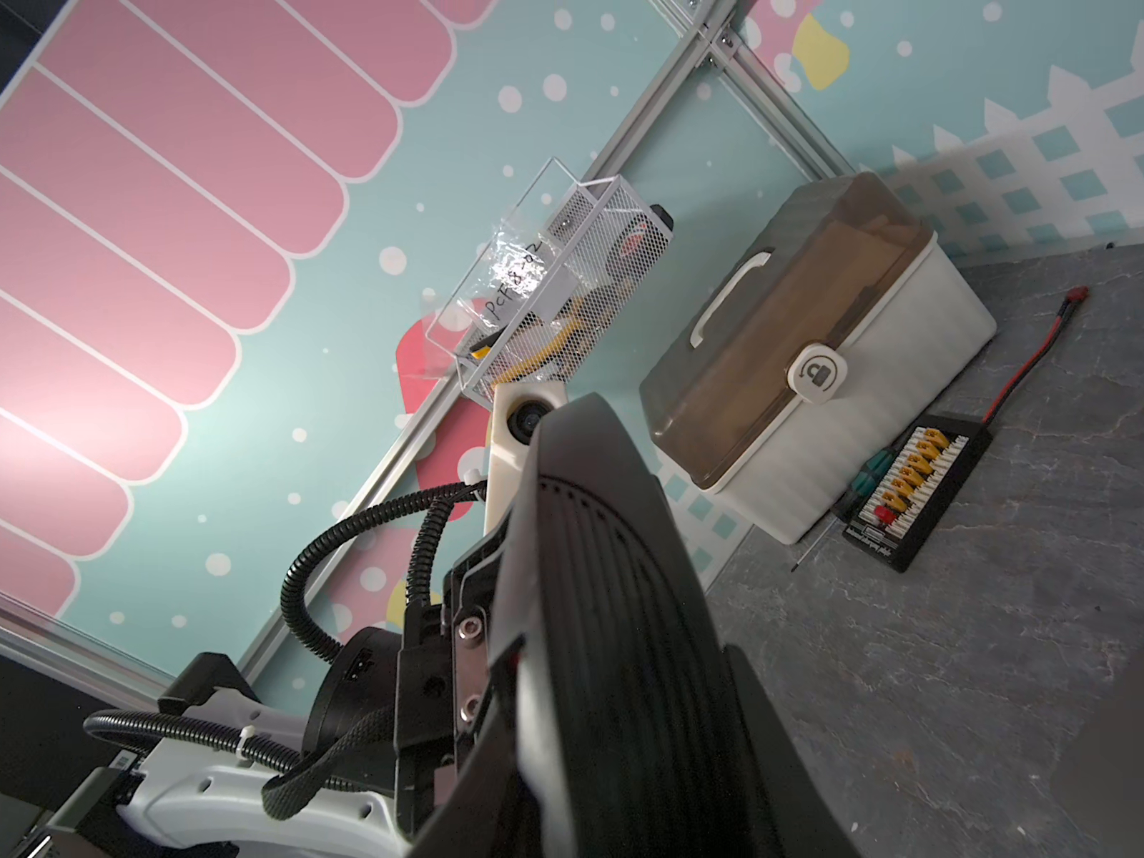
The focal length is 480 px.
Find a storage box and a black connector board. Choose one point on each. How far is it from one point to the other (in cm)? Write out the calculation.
Storage box: at (840, 326), depth ≈ 46.5 cm
Black connector board: at (902, 510), depth ≈ 44.5 cm
Difference across the image ≈ 17.0 cm
Depth difference = 46.5 − 44.5 = 2.0 cm
Total distance = √(difference across the image² + depth difference²) = √(17.0² + 2.0²) = 17.1 cm
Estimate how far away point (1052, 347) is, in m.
0.436
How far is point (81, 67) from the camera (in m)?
0.502
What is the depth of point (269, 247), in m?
0.557
